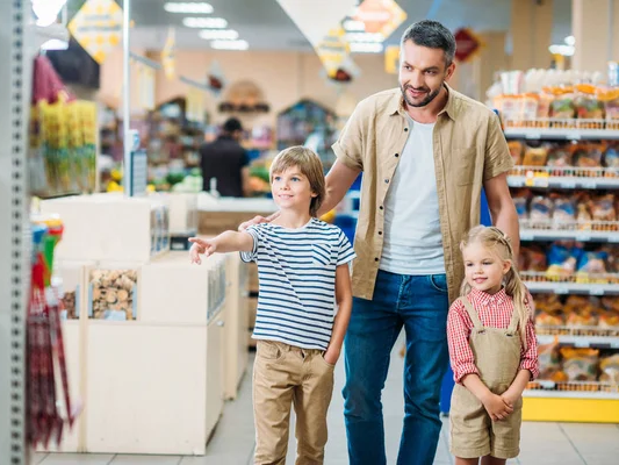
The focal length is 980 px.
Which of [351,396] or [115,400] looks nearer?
[351,396]

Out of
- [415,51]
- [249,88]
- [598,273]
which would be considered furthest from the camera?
[249,88]

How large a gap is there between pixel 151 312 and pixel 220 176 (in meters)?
6.37

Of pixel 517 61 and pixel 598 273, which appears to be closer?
pixel 598 273

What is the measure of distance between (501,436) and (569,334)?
2.70m

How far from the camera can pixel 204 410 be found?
4.70 m

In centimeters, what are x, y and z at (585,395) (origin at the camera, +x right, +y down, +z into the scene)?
(165, 98, 589)

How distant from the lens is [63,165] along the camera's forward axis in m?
2.41

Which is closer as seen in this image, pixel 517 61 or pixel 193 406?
pixel 193 406

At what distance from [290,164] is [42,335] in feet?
4.06

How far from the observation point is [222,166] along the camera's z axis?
10.9 m

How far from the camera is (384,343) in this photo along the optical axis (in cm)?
356

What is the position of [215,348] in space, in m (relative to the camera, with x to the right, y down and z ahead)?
(-0.48, 0.59, 5.03)

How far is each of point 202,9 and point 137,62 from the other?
378 inches

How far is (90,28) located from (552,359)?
5.17 metres

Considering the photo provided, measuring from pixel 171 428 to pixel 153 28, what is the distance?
1493 centimetres

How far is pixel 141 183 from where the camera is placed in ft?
17.8

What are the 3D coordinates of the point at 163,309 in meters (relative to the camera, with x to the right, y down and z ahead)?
(-0.70, 0.37, 4.66)

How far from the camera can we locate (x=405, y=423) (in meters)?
3.58

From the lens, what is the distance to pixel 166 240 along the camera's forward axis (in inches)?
207

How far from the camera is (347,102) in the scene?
898 inches

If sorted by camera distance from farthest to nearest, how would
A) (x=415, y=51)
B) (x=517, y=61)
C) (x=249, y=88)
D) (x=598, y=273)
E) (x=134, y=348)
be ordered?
1. (x=249, y=88)
2. (x=517, y=61)
3. (x=598, y=273)
4. (x=134, y=348)
5. (x=415, y=51)

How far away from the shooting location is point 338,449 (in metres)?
5.09
